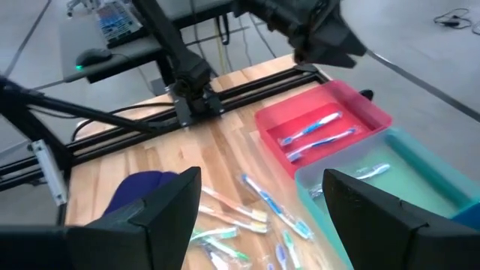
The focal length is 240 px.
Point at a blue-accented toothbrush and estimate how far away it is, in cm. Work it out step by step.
Position in the image: (265, 197)
Opposite edges: (243, 175), (306, 238)
Size in the image = sqrt((306 - 243)^2 + (238 - 175)^2) = 89 px
Actual size: about 18.0 cm
Depth = focal length * actual size / size in the image = 240 * 18.0 / 89 = 48.5 cm
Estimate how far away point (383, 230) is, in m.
0.068
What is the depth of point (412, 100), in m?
1.831
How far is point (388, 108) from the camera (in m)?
1.807
